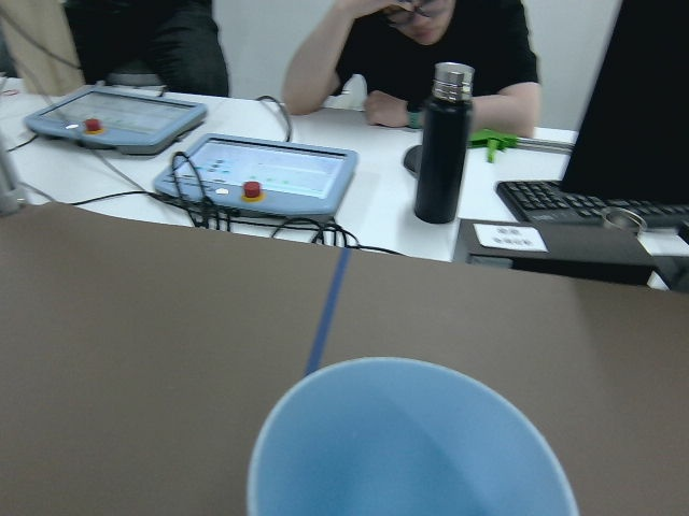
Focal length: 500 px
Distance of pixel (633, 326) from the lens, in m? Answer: That's 0.471 metres.
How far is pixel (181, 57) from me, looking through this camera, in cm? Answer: Around 122.0 centimetres.
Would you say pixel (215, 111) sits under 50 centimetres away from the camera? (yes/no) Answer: no
